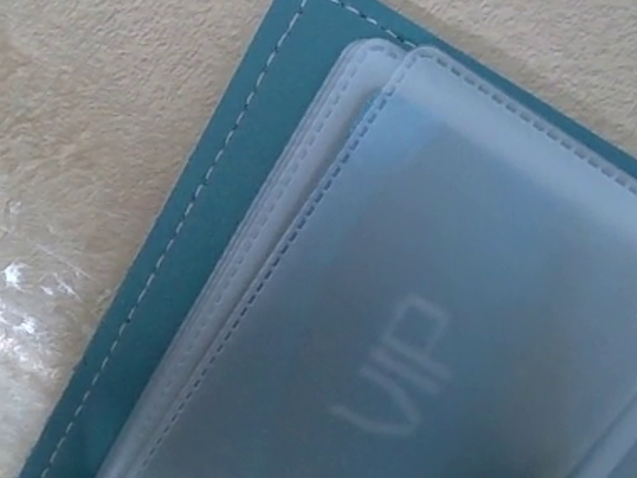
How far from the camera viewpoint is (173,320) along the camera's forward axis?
0.317 ft

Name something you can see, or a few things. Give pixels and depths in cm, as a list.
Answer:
- blue credit card (431, 414): 9.5 cm
- card holder (178, 229): 9.6 cm

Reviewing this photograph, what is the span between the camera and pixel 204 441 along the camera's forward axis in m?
0.096

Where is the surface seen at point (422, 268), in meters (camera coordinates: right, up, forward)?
(0.014, -0.004, 0.093)

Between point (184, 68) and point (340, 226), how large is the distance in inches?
1.29

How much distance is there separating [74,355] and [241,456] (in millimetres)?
31

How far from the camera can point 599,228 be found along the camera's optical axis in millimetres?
92

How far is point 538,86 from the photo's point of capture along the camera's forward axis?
98 mm

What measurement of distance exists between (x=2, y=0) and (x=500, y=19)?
0.236ft

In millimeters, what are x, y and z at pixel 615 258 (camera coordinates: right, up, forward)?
(41, -3, 92)

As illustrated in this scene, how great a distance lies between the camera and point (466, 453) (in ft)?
0.314

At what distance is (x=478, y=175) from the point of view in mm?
91

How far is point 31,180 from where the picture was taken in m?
0.099

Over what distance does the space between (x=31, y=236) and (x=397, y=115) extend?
2.29 inches

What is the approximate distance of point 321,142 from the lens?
3.62 inches
